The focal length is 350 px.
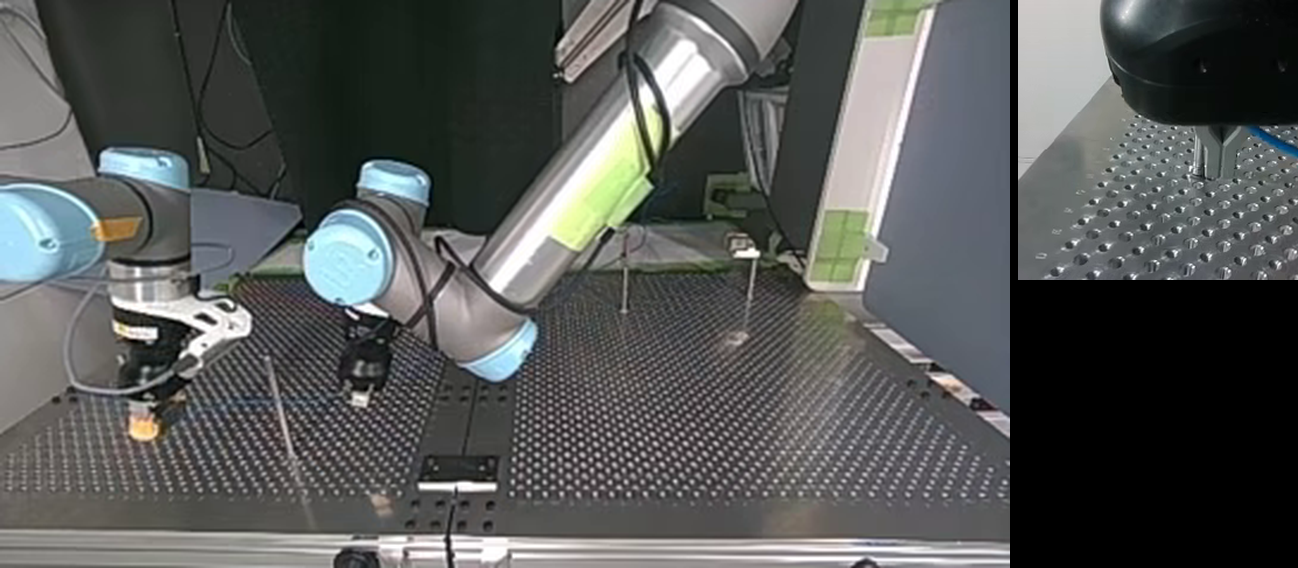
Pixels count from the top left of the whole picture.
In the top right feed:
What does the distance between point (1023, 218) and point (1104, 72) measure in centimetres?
108.3

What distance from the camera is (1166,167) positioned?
0.941 feet

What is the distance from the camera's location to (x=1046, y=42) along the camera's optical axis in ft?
4.132

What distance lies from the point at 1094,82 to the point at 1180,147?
1039 mm

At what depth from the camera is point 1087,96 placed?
52.42 inches

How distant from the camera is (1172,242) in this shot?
0.215 m

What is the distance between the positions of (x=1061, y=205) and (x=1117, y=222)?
42 millimetres

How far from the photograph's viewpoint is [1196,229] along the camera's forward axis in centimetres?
22.4

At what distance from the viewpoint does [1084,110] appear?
1.259ft

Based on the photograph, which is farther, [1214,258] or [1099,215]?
[1099,215]

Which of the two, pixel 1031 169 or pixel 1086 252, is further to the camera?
pixel 1031 169

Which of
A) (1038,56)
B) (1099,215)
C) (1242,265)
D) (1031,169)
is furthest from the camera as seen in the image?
(1038,56)

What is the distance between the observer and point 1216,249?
0.693ft

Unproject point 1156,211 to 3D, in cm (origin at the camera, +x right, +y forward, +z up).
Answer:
(-0.1, 24.0, -4.9)

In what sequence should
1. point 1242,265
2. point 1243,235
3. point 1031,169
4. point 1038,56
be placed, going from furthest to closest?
point 1038,56 > point 1031,169 > point 1243,235 > point 1242,265

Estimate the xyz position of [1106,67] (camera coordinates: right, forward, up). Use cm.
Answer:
(-17.8, 126.6, 25.3)

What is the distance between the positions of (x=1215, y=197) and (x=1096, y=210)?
0.273 ft

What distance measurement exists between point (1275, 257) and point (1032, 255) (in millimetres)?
140

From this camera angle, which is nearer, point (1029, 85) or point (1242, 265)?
point (1242, 265)

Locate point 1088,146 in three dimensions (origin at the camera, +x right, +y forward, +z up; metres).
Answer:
(-0.060, 0.318, -0.006)

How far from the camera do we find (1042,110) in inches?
54.75

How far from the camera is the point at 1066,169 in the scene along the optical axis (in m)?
0.286

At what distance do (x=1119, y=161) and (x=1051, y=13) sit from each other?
1.055m
